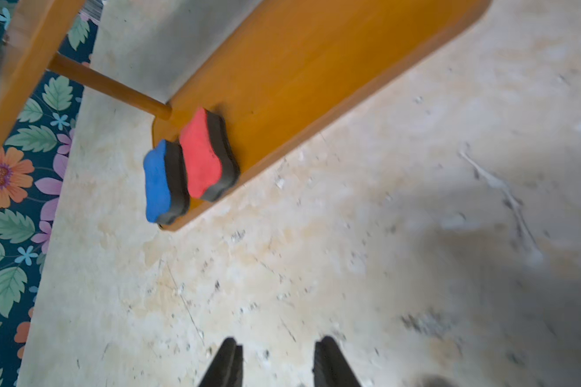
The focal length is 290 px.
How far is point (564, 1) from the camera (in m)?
0.13
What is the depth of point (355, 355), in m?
0.16
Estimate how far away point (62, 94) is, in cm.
62.5
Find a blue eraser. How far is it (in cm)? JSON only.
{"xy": [169, 201], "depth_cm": 24.4}
